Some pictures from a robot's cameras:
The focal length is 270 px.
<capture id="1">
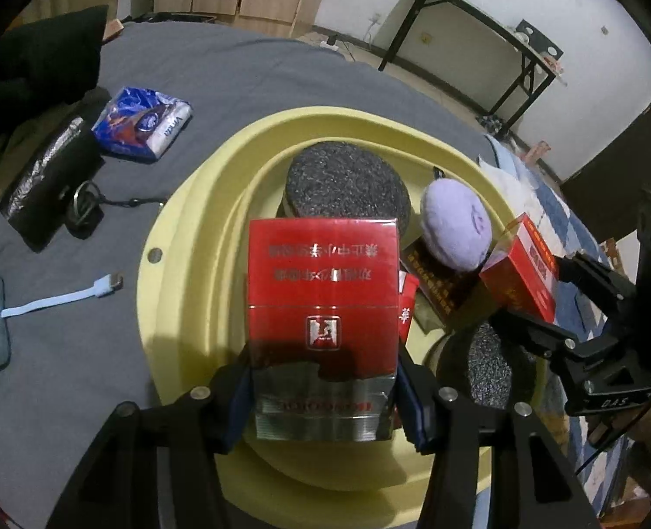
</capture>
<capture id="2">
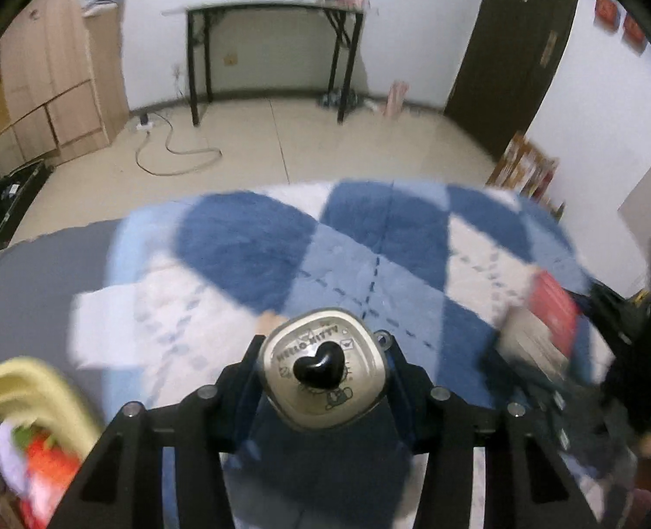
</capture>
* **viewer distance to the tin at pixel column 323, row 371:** 8.4 cm
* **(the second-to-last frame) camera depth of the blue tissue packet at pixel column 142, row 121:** 13.6 cm
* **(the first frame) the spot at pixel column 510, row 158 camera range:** 29.9 cm
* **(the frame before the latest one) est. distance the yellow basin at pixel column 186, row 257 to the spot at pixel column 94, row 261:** 8.2 cm
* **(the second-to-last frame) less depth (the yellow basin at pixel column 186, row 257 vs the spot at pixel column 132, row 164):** the yellow basin at pixel column 186, row 257
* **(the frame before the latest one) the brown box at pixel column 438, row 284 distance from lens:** 15.1 cm
